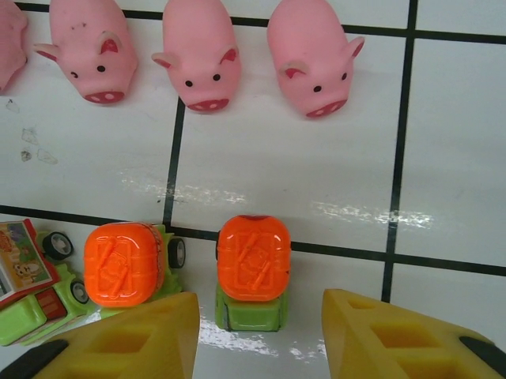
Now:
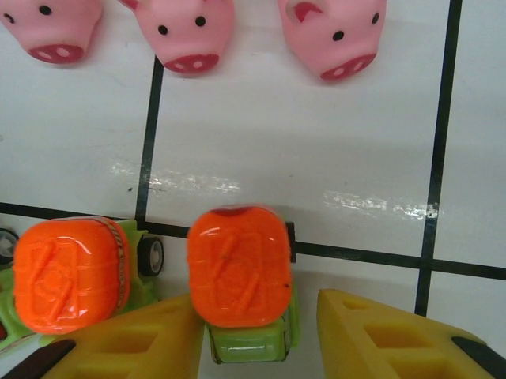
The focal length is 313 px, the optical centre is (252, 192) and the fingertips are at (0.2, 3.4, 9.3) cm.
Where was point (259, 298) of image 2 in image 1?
[269, 279]
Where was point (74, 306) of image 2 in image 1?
[129, 285]
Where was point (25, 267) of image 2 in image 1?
[93, 257]
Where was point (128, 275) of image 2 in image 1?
[163, 266]
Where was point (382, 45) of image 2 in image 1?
[352, 90]
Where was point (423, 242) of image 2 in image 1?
[387, 240]
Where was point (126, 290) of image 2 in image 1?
[161, 276]
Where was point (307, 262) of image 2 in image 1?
[296, 256]
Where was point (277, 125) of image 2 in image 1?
[274, 151]
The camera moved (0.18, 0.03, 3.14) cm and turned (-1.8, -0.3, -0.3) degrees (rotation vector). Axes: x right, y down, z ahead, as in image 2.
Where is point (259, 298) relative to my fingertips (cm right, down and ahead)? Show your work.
In image 1: (269, 279)
Lens distortion: small
With the camera's turn undone = (269, 279) rotated by (1.8, 0.3, 0.3) degrees = (270, 269)
Disparity in y = 269 − 298 = -29 px
Pixels from centre = 269 − 192 = 77 px
Depth = (focal length × move down − pixels from centre × move ahead) / disparity = (313 × 0.03 − 77 × 3.14) / (-29) = (9.39 − 241.78) / (-29) = -232.39 / (-29) = 8.0 cm
Right of the camera = (x − centre x) × depth / focal length = (259 − 252) × 8.0 / 313 = 0.2 cm
Down from the camera = (y − centre y) × depth / focal length = (298 − 192) × 8.0 / 313 = 2.7 cm
From the fingertips = (right, down, depth) − fingertips = (0.2, 2.7, 8.0) − (0.2, 3.4, 9.3) = (0.0, -0.7, -1.3) cm
If I closed now, would that point be between the fingertips? maybe
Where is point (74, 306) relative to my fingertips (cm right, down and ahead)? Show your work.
In image 1: (129, 285)
Lens distortion: small
With the camera's turn undone = (129, 285) rotated by (1.8, 0.3, 0.3) degrees = (131, 274)
Disparity in x = 131 − 74 = 57 px
Pixels from centre = 131 − 252 = -121 px
Depth = (focal length × move right − pixels from centre × move ahead) / disparity = (313 × 0.18 − (-121) × 3.14) / 57 = (56.34 − (-379.94)) / 57 = 436.28 / 57 = 7.7 cm
Right of the camera = (x − centre x) × depth / focal length = (74 − 252) × 7.7 / 313 = -4.4 cm
Down from the camera = (y − centre y) × depth / focal length = (306 − 192) × 7.7 / 313 = 2.8 cm
From the fingertips = (right, down, depth) − fingertips = (-4.4, 2.8, 7.7) − (0.2, 3.4, 9.3) = (-4.6, -0.6, -1.6) cm
If I closed now, would that point be between the fingertips? maybe
